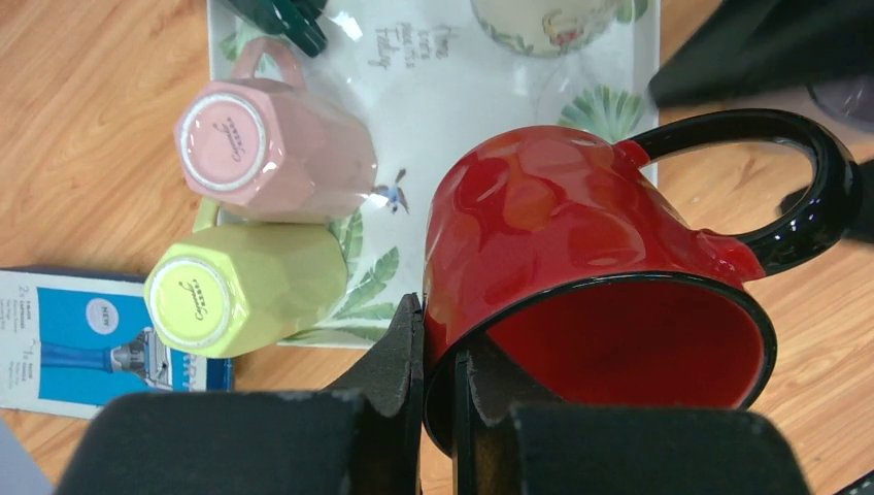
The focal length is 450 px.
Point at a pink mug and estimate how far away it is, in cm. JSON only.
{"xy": [273, 144], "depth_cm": 21.4}
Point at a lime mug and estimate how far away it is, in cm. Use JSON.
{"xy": [242, 289], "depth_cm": 22.6}
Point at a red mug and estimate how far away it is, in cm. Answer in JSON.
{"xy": [558, 226], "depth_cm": 10.7}
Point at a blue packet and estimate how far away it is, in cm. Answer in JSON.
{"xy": [62, 340], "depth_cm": 34.4}
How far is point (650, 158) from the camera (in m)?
0.138
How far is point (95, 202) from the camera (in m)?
0.366
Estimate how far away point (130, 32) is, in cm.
35.0
